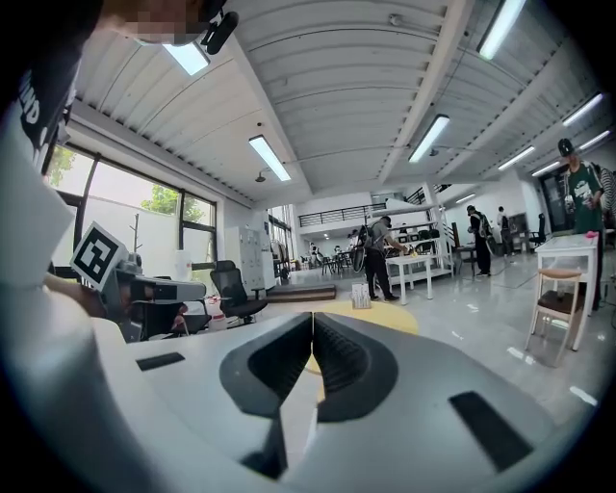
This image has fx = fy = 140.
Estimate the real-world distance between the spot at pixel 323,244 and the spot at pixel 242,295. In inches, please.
151.4 in or so.
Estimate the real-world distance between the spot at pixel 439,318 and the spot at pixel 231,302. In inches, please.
116.7 in or so.
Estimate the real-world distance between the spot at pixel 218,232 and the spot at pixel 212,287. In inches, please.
51.6 in or so.
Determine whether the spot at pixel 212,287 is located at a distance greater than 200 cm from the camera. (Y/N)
Y
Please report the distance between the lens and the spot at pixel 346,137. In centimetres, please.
Maybe 213.5 cm.
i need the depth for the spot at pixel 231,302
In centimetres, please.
It's about 193.9 cm away.
